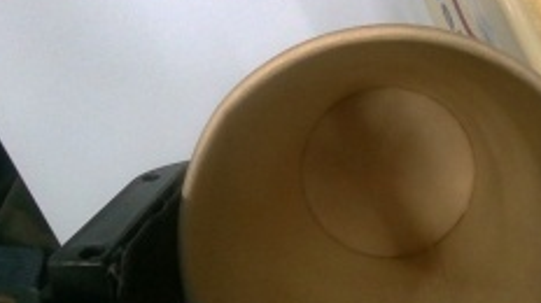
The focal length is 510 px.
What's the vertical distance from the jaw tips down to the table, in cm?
roughly 21.7 cm

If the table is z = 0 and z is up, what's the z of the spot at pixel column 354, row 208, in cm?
roughly 16.6 cm

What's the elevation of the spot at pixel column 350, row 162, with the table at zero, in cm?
roughly 16.8 cm

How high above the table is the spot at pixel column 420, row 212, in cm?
roughly 16.7 cm

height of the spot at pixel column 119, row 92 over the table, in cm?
roughly 0.0 cm

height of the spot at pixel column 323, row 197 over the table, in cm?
roughly 16.7 cm

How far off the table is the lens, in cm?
roughly 32.8 cm

